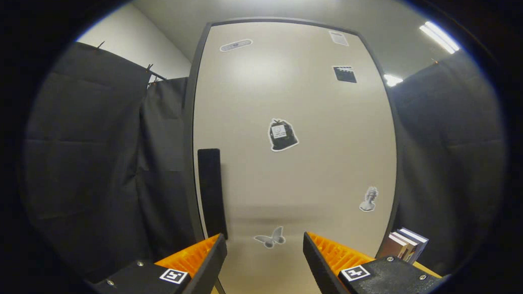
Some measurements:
(1) In the wrist camera image, does the dark vertical handle at (210,192) need to be moved right or left to be at the small bust sticker at (368,199)?
Solution: right
(2) Is the dark bag-shaped sticker at (283,135) narrow enough to fit between gripper fingers that open to 60 millimeters?
Solution: yep
(3) The dark vertical handle at (210,192): which way does the cabinet door at (291,103) have to move to get there, right or left?
Solution: left
(4) Which horizontal direction does the dark bag-shaped sticker at (283,135) take toward the small bust sticker at (368,199) in this image, right or left?
Solution: right
(5) Measured from the dark vertical handle at (210,192), is the cabinet door at (291,103) up or down in the camera frame?
Solution: up
(6) Image-space vertical direction needed to move the small bust sticker at (368,199) onto the dark bag-shaped sticker at (283,135): up or down?
Solution: up
